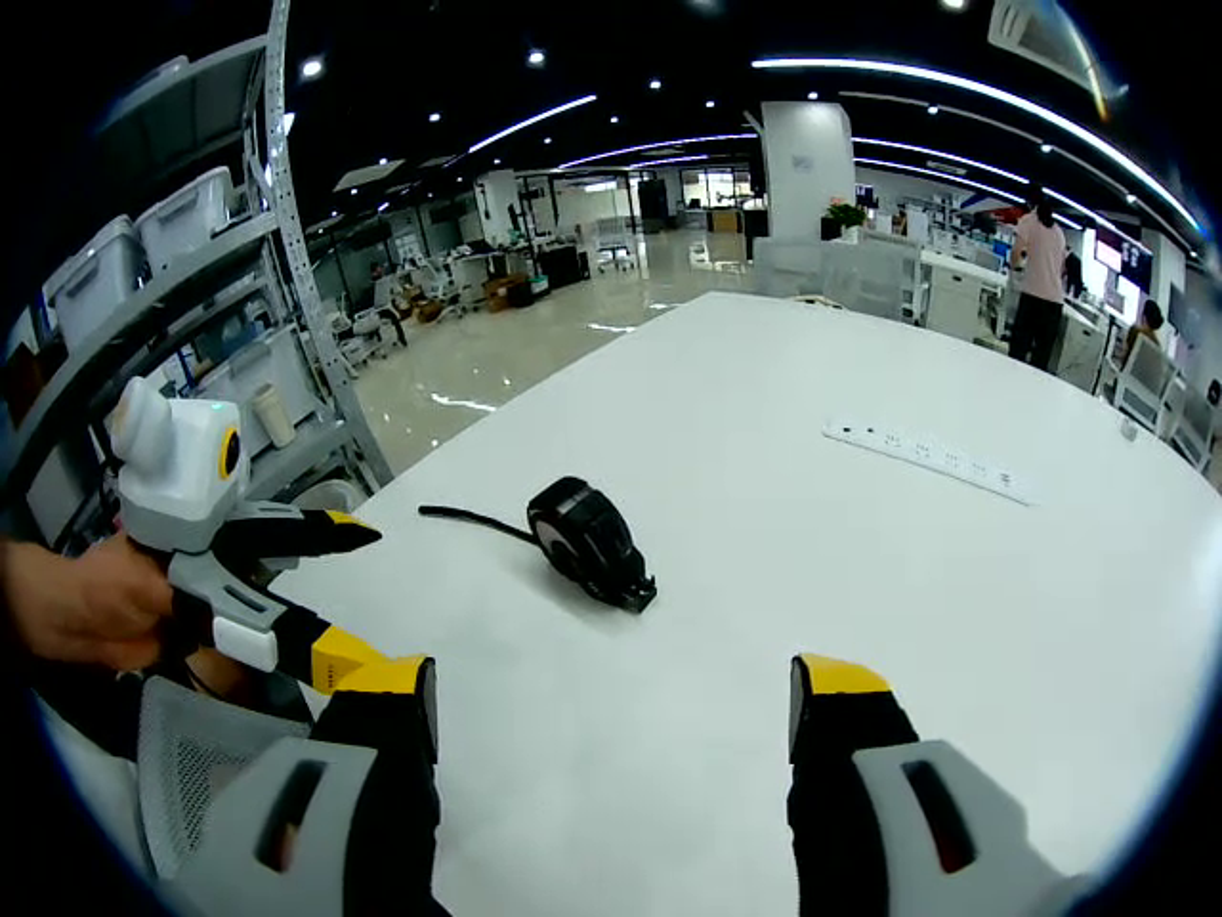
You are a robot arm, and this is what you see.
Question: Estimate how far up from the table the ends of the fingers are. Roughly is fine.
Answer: 14 centimetres.

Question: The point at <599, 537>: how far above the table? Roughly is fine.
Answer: 6 centimetres.

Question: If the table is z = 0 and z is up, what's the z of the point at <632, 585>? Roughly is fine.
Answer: 2 centimetres.

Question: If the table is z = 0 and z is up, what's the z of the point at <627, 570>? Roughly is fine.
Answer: 3 centimetres.

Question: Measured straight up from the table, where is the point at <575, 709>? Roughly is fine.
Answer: 0 centimetres.

